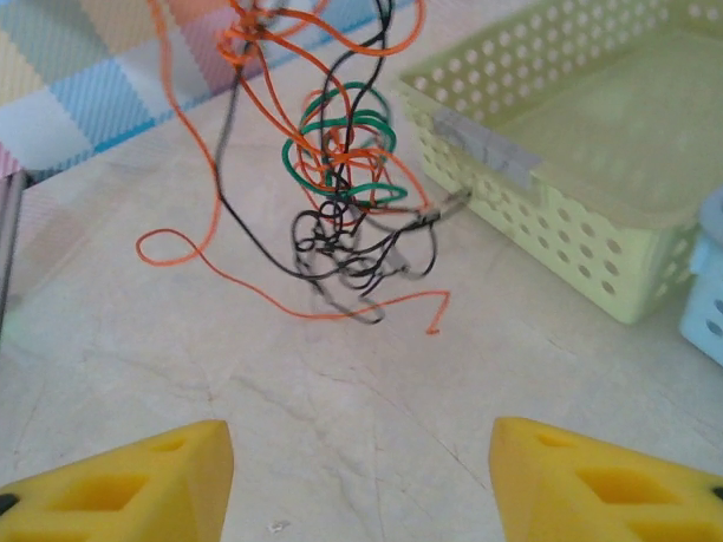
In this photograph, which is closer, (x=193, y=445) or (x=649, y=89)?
(x=193, y=445)

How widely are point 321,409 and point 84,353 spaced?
0.195m

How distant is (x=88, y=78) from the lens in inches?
22.10

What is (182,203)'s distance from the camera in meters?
0.433

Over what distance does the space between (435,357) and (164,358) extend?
180mm

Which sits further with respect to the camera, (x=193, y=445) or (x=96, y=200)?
(x=96, y=200)

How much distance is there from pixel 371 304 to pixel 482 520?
0.447 ft

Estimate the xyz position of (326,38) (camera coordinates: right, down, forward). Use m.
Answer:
(-0.049, -0.325, 0.642)

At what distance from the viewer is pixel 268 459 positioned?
0.241 metres

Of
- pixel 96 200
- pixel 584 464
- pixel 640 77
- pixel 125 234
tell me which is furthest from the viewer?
pixel 96 200

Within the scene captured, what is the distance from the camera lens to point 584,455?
0.074 m

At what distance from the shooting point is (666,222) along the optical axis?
176 millimetres

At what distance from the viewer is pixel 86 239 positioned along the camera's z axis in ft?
1.425

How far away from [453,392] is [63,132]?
0.601 meters

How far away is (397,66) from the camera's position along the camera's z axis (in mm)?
508

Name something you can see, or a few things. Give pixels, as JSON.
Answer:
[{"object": "cables", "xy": [334, 184]}]

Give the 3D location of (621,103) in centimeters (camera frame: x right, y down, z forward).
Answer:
(20.1, -12.9, 35.8)

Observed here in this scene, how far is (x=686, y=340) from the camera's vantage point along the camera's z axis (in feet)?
0.751
